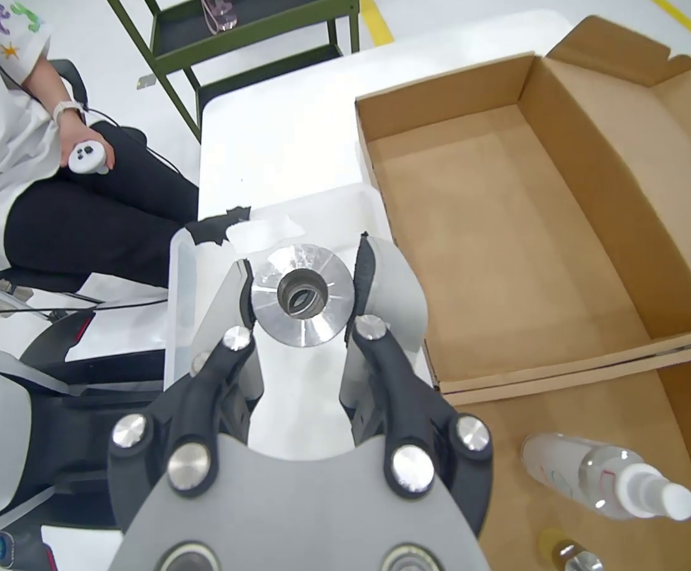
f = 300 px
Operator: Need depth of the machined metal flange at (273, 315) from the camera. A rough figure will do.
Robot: 11 cm
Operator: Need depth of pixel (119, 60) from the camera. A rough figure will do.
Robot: 154 cm
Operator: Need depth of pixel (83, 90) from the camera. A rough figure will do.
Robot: 57 cm
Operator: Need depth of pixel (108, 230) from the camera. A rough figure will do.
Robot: 50 cm
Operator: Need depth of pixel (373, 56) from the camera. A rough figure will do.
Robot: 44 cm
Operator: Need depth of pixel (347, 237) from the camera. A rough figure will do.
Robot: 32 cm
